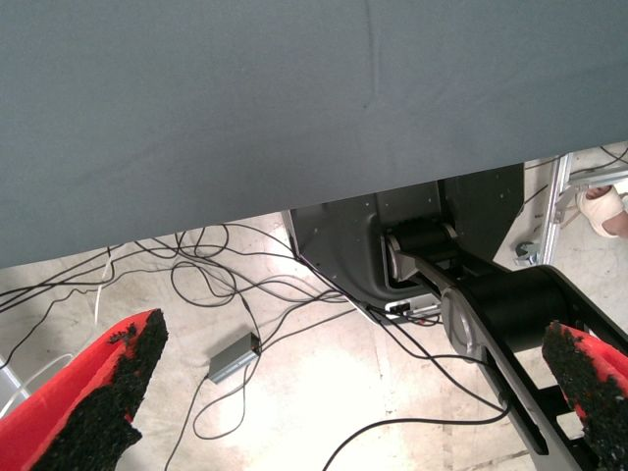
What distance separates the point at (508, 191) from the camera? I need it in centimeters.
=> 97.4 centimeters.
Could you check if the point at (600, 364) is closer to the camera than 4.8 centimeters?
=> No.
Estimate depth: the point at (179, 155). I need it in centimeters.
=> 26.9 centimeters.
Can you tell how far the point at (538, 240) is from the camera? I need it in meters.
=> 1.431 meters.
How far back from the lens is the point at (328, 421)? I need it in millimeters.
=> 1694 millimeters.
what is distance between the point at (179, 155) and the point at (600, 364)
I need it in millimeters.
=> 261 millimeters.
